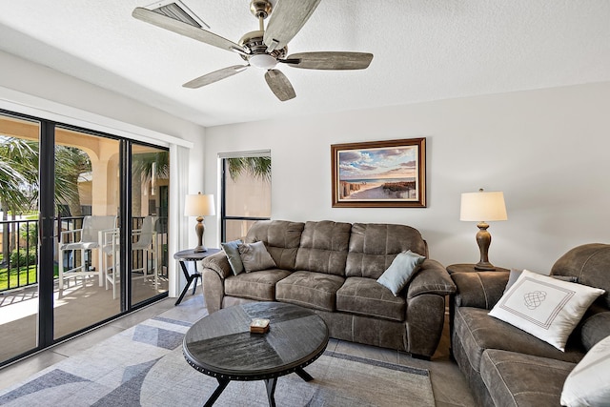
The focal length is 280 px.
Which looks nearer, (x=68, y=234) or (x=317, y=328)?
(x=317, y=328)

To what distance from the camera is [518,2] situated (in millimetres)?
1646

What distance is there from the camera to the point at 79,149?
2.82 m

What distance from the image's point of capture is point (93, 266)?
3002 mm

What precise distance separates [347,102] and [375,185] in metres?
1.06

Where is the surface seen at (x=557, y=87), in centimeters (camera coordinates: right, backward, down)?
(258, -284, -119)

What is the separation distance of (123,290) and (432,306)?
3.30 meters

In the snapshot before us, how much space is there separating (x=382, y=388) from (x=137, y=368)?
1832 mm

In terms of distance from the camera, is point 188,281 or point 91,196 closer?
point 91,196

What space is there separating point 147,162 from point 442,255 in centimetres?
382

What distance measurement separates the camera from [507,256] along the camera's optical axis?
3014mm

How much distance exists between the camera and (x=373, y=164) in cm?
348

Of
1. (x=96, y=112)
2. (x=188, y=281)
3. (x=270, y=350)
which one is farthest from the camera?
(x=188, y=281)

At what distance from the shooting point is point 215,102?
3.34 meters

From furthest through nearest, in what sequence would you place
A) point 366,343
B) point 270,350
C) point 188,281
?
point 188,281, point 366,343, point 270,350

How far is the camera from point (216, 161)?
4.38m

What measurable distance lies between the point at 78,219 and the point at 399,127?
12.0 ft

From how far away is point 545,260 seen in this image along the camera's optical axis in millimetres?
2893

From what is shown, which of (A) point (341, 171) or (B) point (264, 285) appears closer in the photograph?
(B) point (264, 285)

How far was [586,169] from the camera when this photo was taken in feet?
9.11

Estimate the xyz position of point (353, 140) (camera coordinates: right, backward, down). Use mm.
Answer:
(625, -3604, -817)

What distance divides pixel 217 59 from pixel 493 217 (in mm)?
2813

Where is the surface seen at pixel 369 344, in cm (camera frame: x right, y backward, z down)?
(56, -242, 123)
